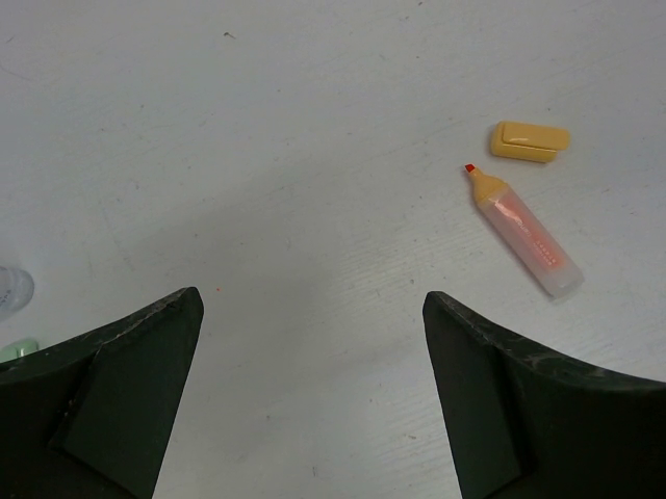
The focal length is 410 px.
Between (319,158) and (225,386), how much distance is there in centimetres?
17.3

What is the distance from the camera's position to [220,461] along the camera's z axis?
27.0 cm

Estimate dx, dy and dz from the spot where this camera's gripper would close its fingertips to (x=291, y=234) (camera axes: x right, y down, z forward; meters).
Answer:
(-0.018, -0.030, 0.141)

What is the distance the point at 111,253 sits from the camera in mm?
305

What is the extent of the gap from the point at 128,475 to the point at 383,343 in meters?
0.192

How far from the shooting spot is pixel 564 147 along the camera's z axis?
0.260 metres

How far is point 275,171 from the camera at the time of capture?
30.0cm

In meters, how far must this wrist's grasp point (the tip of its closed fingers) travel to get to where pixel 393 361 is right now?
0.139

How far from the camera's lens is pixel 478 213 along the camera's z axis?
27.6 cm

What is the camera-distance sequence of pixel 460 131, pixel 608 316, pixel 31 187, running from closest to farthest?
pixel 608 316 < pixel 460 131 < pixel 31 187

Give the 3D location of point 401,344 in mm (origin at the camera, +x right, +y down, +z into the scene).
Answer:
(50, 60, 269)

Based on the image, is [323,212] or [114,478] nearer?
[114,478]

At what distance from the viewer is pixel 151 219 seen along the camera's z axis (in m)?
0.305

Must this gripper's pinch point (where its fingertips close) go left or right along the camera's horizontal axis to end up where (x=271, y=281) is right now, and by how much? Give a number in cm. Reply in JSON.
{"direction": "left", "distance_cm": 3.2}

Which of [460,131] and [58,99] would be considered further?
[58,99]

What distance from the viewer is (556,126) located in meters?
0.280

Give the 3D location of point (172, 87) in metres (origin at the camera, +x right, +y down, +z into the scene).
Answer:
(-0.121, -0.131, 0.322)

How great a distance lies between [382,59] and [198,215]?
180mm

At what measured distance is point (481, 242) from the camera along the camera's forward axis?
273mm

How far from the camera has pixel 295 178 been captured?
0.297 m

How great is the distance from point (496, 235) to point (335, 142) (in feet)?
0.426

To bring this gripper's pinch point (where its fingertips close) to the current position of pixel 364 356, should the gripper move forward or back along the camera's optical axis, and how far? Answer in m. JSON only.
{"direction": "forward", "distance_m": 0.121}

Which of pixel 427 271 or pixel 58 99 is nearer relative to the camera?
pixel 427 271

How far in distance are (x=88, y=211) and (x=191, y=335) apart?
0.225 meters

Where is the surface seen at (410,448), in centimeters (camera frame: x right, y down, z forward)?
(5.4, 12.4, 25.7)

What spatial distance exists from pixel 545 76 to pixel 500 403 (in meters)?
0.282

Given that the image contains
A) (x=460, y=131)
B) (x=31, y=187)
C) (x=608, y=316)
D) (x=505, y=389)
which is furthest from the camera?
(x=31, y=187)
